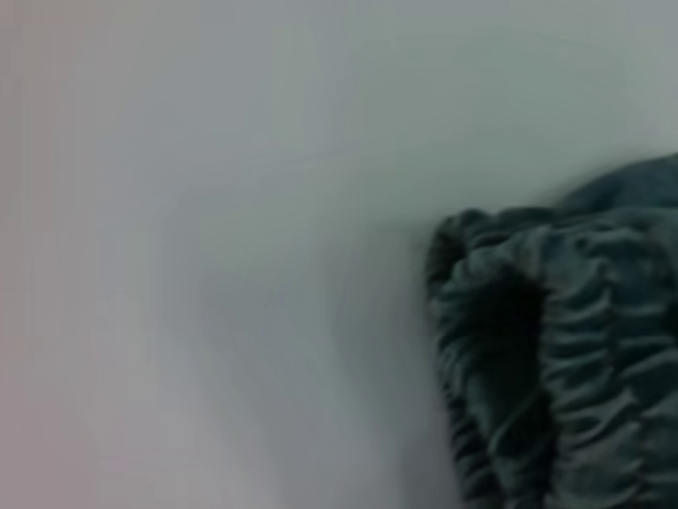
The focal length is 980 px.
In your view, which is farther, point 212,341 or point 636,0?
point 636,0

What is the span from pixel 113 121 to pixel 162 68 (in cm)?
2.1

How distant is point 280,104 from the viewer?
25.9 centimetres

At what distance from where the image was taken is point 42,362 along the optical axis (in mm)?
213

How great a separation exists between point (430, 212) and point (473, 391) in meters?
0.051

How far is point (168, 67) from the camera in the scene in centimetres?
25.3

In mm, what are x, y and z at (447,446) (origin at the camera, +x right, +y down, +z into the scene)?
(26, 46, 237)

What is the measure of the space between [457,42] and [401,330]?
0.098 meters

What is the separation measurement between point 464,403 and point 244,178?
77mm

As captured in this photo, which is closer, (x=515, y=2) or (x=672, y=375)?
(x=672, y=375)

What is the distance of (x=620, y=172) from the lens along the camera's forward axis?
11.38 inches

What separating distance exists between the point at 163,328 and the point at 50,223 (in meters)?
0.035

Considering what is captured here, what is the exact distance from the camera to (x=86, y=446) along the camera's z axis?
0.208 meters

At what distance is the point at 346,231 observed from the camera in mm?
250

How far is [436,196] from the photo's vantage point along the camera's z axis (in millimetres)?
263

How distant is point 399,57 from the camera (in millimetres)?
281

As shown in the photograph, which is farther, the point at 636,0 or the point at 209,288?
the point at 636,0

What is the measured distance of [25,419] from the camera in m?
0.207

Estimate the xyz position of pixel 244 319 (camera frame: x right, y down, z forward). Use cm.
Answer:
(-2.2, 1.5, 23.2)

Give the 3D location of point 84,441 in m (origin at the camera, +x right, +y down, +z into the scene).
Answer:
(-0.052, 0.038, 0.208)

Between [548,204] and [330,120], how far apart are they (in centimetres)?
6.7
